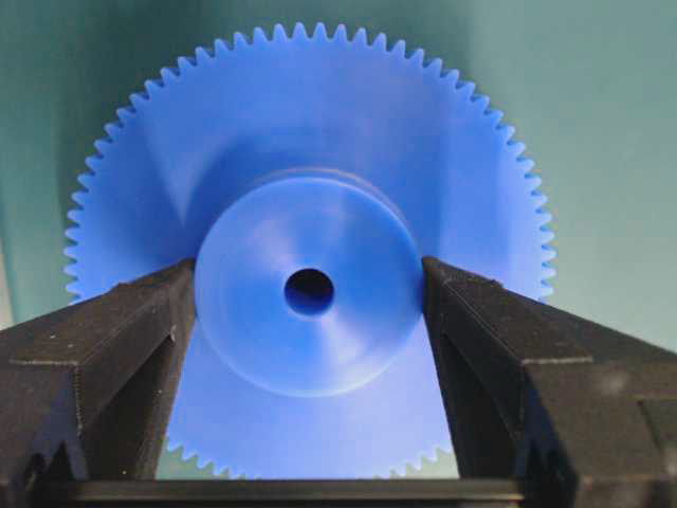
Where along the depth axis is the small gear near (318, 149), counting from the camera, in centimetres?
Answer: 16.2
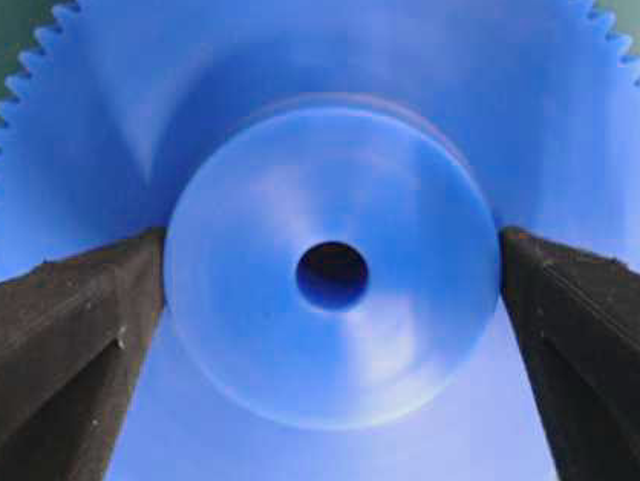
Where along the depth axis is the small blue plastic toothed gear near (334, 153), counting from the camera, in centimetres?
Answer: 14.9
